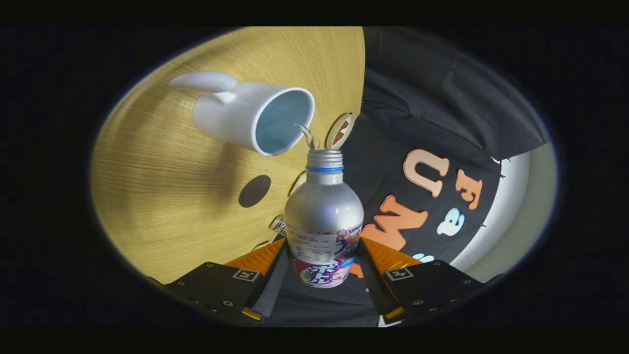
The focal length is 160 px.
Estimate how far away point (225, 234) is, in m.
0.263
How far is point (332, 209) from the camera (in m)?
0.107
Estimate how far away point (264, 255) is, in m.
0.106
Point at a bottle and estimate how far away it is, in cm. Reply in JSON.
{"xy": [324, 213], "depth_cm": 10.5}
